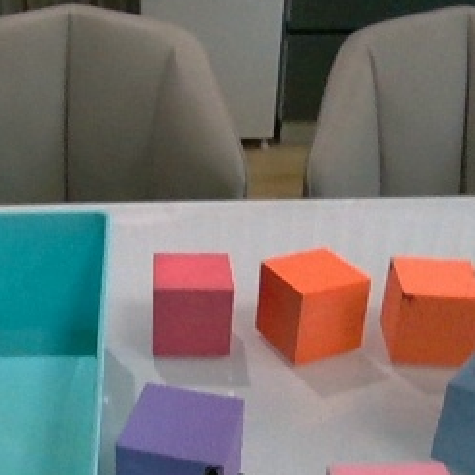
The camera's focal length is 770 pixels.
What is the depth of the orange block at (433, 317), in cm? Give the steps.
Physical size: about 7.8 cm
Endpoints: (431, 363), (437, 258)
Apparent size = sqrt((437 - 431)^2 + (363 - 258)^2) = 105 px
Distance = focal length * physical size / apparent size = 770 * 7.8 / 105 = 57.2 cm
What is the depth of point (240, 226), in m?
0.802
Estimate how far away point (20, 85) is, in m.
1.019
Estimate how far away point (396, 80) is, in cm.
101.1
